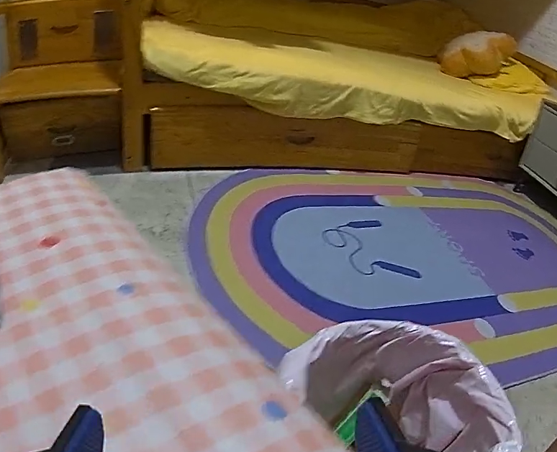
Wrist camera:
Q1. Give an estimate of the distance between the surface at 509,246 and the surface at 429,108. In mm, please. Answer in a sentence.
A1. Between the surface at 509,246 and the surface at 429,108, the distance is 534mm.

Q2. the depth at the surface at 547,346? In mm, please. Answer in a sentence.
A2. Relative to the camera, the surface at 547,346 sits at a depth of 947mm.

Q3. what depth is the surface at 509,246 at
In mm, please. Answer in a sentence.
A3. Seen from the camera, the surface at 509,246 lies at a depth of 1315mm.

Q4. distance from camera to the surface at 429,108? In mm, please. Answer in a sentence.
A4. The surface at 429,108 has a depth from the camera of 1463mm.

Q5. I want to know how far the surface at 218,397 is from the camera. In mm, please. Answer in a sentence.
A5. The surface at 218,397 has a depth from the camera of 227mm.

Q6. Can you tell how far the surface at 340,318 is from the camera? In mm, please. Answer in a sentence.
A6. The camera is separated from the surface at 340,318 by 907mm.

